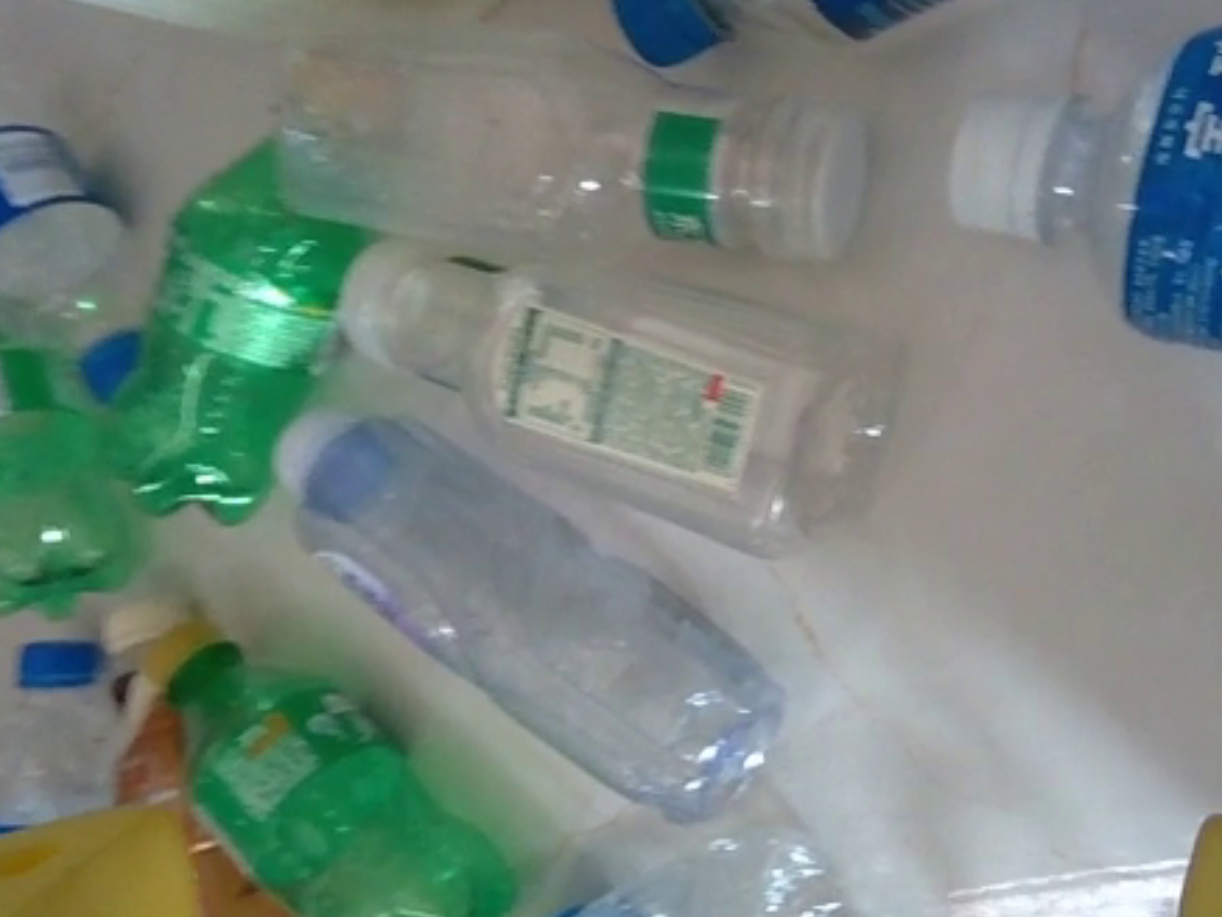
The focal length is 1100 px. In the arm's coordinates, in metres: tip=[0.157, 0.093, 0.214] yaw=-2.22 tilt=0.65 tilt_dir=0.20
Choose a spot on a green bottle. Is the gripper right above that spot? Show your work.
Green bottle: at (395, 887)
Spot straight below the gripper: (1097, 574)
Gap right in the picture ≈ -0.199 m
Gap up in the picture ≈ -0.111 m
Picture right, in the arm's axes = (cos(yaw), sin(yaw)) = (cos(-2.22), sin(-2.22)) = (-0.605, -0.797)
Picture up, in the arm's axes = (-sin(yaw), cos(yaw)) = (0.797, -0.605)
Move = gap right × picture right + gap up × picture up = -0.199 × (-0.605, -0.797) + (-0.111) × (0.797, -0.605) = (0.032, 0.226) m
Goal = tip + move = (0.157, 0.093) + (0.032, 0.226) = (0.189, 0.319) m
Distance to move = √(0.032² + 0.226²) = 0.228 m
Lined up (within 0.02 m)? 0.228 ≥ 0.02, so no
